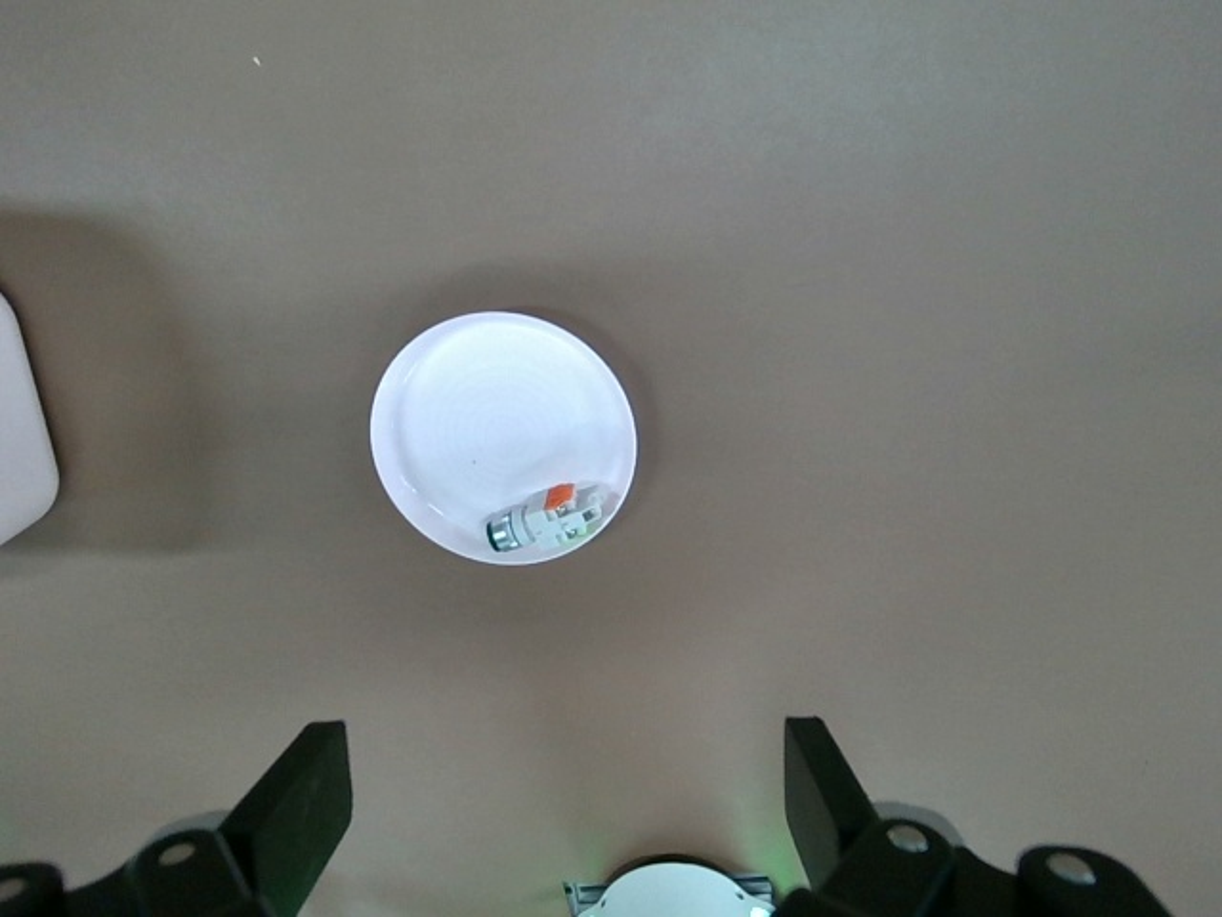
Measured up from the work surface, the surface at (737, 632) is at 0.0 cm.
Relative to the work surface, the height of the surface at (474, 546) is 1.5 cm.
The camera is 49.2 cm above the work surface.
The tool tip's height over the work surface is 36.1 cm.
